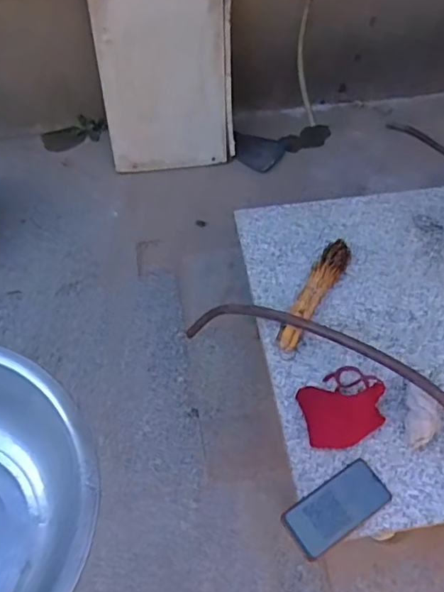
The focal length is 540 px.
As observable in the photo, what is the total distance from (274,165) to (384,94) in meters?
0.554

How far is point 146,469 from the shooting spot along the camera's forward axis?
1.271 meters

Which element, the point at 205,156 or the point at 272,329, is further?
the point at 205,156

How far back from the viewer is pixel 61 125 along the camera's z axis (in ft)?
6.755

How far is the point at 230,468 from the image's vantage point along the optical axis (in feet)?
4.229

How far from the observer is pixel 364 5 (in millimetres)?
1766

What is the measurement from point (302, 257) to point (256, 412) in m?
0.453

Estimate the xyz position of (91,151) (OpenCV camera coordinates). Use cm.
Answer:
(-48.7, -54.0, 201.2)

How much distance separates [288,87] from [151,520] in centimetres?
148.8

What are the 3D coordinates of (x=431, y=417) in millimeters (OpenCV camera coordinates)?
(337, 196, 859)

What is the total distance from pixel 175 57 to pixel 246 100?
0.360 metres

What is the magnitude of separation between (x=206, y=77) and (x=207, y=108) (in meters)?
0.100

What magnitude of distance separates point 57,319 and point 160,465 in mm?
541

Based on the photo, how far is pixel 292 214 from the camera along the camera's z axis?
1.178 m

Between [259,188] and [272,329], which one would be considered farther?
[259,188]

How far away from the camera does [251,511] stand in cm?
123.0

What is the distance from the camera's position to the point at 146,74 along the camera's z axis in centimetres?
169.5

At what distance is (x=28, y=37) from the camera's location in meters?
1.807

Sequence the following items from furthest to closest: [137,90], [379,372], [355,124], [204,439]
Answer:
[355,124]
[137,90]
[204,439]
[379,372]

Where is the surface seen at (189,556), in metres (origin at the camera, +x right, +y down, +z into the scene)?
(-0.070, 0.564, 1.158)

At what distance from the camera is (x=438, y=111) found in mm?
2167

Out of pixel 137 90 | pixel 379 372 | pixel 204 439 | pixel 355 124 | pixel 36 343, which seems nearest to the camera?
pixel 379 372

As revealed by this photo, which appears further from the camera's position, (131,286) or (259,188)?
(259,188)
